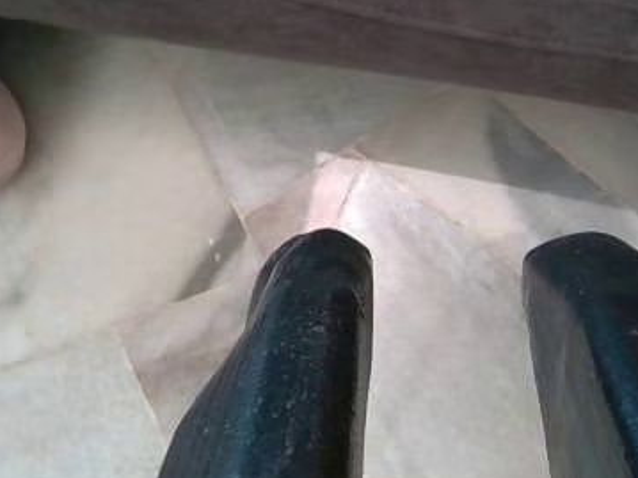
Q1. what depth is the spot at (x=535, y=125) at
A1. Roughly 0.625m from the viewpoint.

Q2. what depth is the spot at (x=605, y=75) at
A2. Roughly 0.283m from the viewpoint.

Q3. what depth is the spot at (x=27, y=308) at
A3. Roughly 0.761m from the viewpoint.

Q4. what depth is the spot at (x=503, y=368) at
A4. Roughly 0.627m from the viewpoint.

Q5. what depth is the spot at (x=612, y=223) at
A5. Roughly 0.606m from the viewpoint.

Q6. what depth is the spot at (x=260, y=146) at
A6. Roughly 0.699m from the viewpoint.

